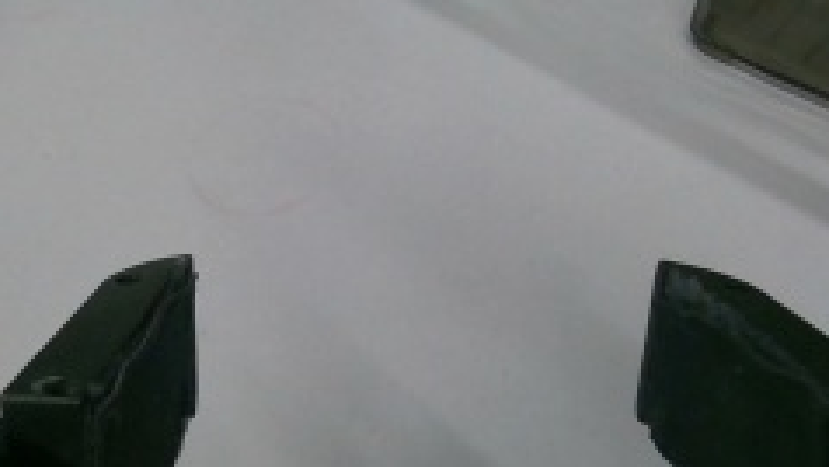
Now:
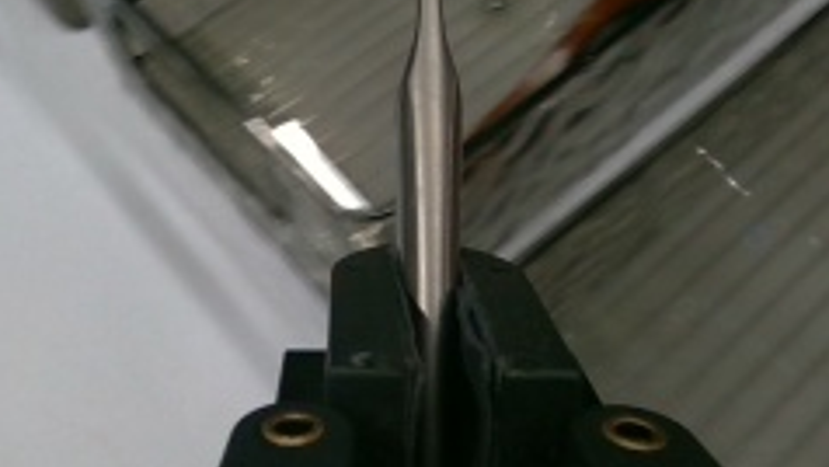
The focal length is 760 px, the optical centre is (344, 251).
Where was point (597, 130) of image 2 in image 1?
out of view
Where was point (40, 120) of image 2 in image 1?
out of view
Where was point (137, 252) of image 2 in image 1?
out of view
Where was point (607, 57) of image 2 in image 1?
out of view
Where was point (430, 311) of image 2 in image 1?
out of view
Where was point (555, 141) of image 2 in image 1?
out of view
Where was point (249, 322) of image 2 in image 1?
out of view
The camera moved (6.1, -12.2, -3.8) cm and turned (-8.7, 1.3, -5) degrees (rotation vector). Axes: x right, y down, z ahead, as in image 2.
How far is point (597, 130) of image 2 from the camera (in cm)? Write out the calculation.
Same point in image 1: out of view, so can't triangulate
Depth: about 22.7 cm
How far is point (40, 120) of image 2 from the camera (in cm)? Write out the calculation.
Same point in image 1: out of view, so can't triangulate
Depth: about 28.2 cm
